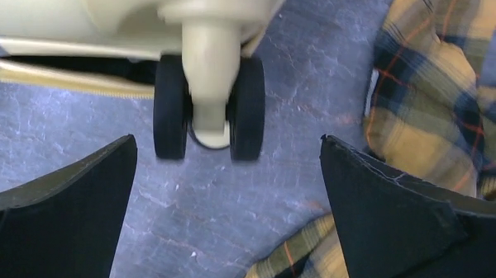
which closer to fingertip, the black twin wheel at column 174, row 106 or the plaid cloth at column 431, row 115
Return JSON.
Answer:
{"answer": "black twin wheel"}
